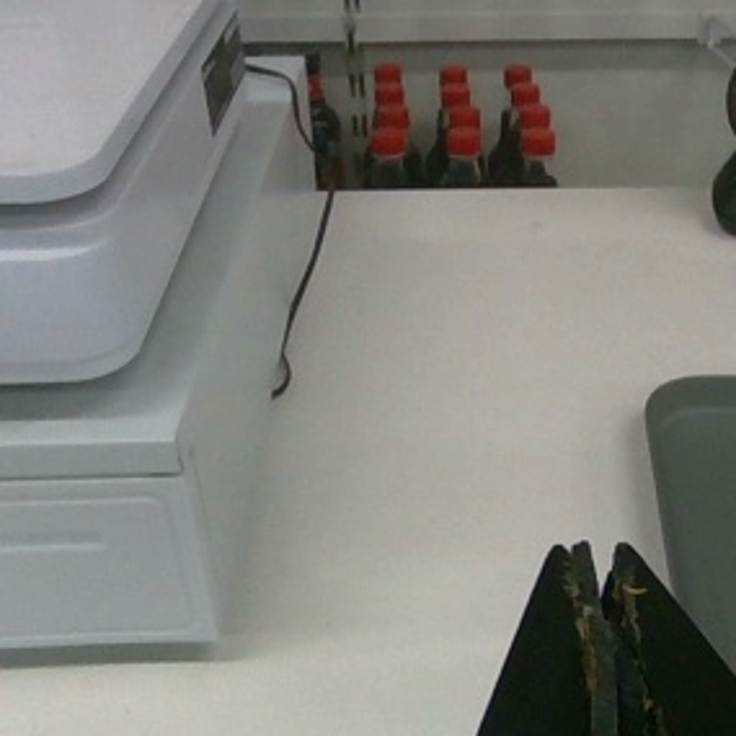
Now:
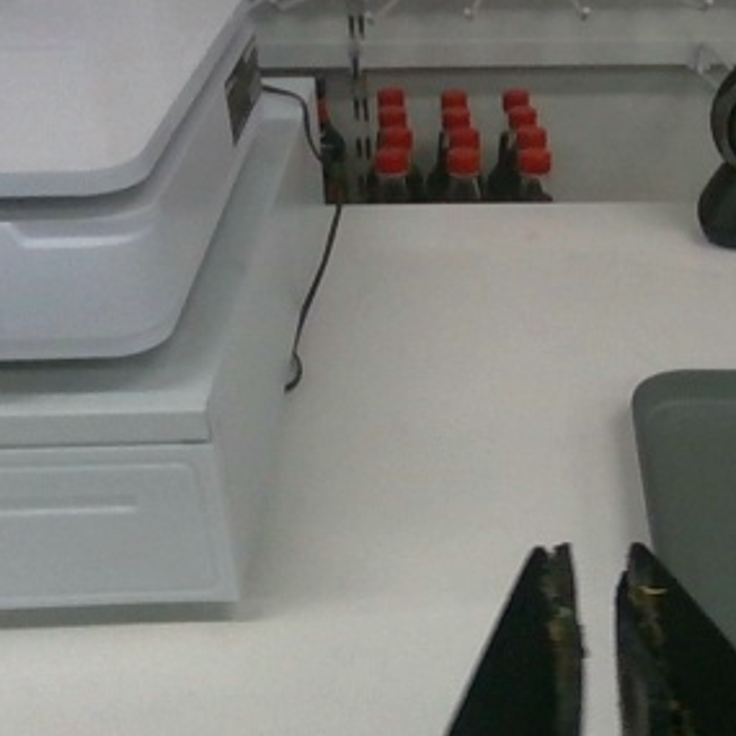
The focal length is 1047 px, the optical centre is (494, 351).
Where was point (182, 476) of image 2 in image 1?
[151, 511]
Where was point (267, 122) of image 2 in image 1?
[251, 107]
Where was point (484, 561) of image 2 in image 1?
[485, 592]
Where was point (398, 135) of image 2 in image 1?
[396, 113]
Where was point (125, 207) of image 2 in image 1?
[80, 215]
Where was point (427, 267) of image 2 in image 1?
[425, 259]
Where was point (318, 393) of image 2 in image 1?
[308, 401]
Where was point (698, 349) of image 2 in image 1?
[714, 350]
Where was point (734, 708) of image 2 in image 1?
on the gripper
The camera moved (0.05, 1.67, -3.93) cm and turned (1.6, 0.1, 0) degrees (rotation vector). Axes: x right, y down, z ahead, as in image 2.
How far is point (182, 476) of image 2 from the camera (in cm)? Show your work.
In image 1: (151, 511)
Lens distortion: small
Without the rotation = (151, 511) rotated by (-1.6, -0.1, 0) degrees = (147, 541)
Parallax in y = 541 - 476 = 65 px
Pixels from centre = 541 - 351 = 190 px
Depth = (focal length · move down - pixels from centre · move ahead) / parallax = (1047 · 1.67 - 190 · (-3.93)) / 65 = (1748.49 - (-746.7)) / 65 = 2495.19 / 65 = 38.4 cm
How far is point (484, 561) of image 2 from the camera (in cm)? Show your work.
In image 1: (485, 592)
Lens distortion: small
Without the rotation = (485, 592) rotated by (-1.6, -0.1, 0) degrees = (483, 623)
Parallax in y = 623 - 561 = 62 px
Pixels from centre = 623 - 351 = 272 px
Depth = (focal length · move down - pixels from centre · move ahead) / parallax = (1047 · 1.67 - 272 · (-3.93)) / 62 = (1748.49 - (-1068.96)) / 62 = 2817.45 / 62 = 45.4 cm
